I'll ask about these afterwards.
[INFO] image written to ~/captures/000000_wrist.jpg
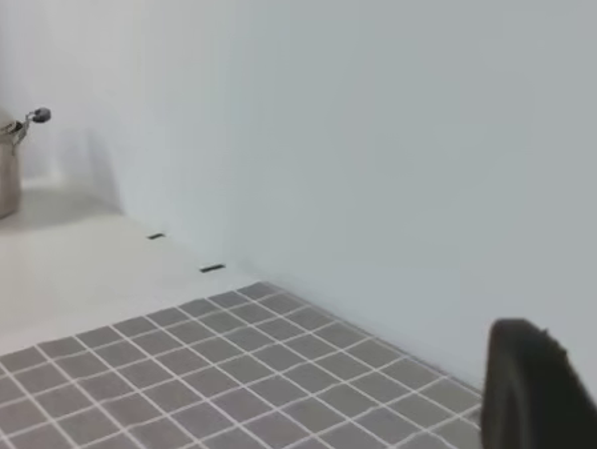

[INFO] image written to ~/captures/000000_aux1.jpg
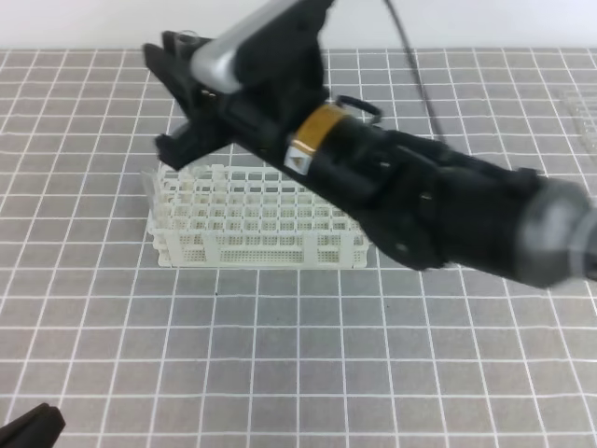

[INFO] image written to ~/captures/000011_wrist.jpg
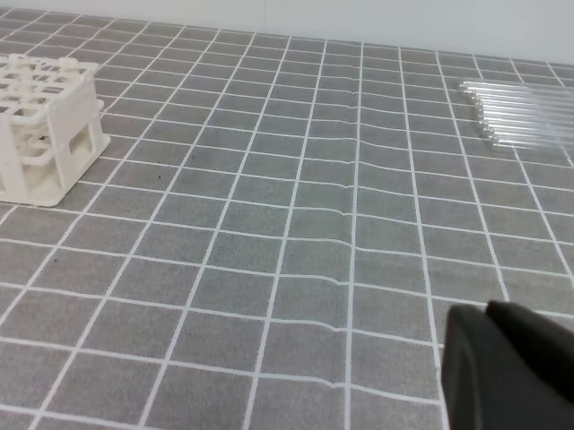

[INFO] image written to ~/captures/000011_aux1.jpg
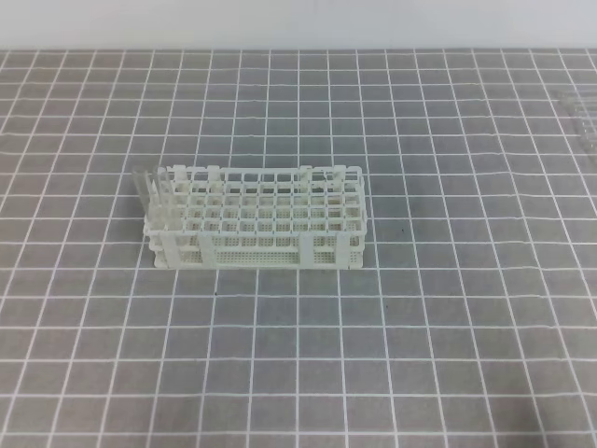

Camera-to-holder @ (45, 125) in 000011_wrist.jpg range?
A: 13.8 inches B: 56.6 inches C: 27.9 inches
A
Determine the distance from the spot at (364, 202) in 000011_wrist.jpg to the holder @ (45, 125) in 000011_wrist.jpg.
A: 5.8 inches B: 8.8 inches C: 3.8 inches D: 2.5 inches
B
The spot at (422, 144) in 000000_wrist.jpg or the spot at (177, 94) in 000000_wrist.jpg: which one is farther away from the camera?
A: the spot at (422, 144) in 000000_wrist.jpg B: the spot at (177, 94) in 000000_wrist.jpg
B
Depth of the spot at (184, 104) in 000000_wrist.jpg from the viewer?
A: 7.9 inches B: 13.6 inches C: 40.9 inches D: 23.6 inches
C
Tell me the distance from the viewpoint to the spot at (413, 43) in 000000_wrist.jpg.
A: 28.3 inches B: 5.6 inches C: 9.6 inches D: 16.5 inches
A
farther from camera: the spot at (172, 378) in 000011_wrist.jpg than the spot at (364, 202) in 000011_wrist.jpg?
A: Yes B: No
B
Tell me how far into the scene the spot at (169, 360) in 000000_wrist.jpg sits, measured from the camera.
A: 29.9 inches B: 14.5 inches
A
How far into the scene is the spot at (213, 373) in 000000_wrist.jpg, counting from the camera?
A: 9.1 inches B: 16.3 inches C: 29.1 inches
C
